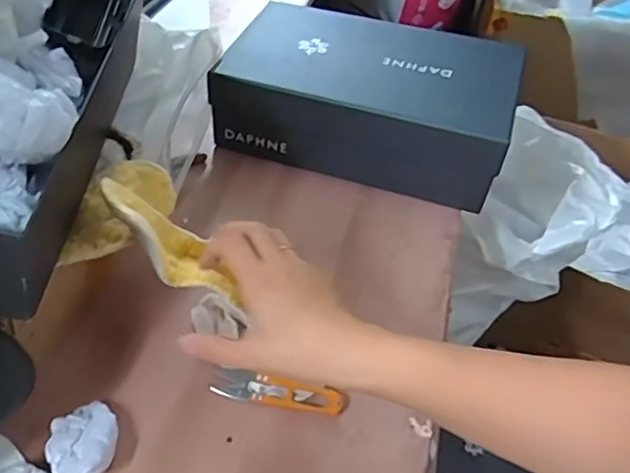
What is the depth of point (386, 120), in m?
0.607
